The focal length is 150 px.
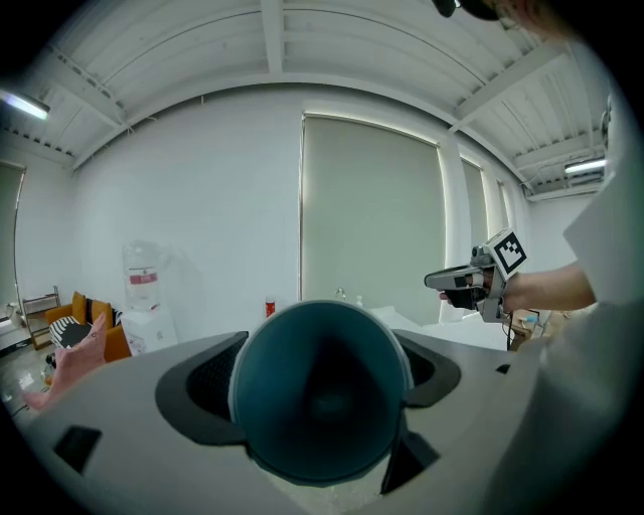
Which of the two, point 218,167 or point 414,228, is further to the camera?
point 414,228

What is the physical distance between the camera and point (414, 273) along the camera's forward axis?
130.5cm

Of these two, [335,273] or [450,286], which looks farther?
[335,273]

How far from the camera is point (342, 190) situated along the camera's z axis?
1.19 metres

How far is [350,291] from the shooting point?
4.000 feet

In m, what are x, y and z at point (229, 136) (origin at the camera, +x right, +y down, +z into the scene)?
(-0.712, -0.960, 0.901)

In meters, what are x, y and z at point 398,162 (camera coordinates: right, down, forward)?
(0.779, -0.945, 1.261)

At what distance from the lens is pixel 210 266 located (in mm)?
927

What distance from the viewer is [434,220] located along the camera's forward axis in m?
1.33

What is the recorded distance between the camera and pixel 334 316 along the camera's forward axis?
82 mm

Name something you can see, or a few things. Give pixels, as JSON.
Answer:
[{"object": "dark teal round cup", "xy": [320, 393]}]

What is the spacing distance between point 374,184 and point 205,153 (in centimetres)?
143.4

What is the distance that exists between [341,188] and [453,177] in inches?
51.72

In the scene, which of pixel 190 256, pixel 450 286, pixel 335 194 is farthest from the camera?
pixel 335 194

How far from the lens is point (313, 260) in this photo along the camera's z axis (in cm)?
117.7

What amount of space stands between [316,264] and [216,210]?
83.3 cm

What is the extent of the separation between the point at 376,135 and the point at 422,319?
6.372 ft

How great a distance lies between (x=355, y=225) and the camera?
1.21 m
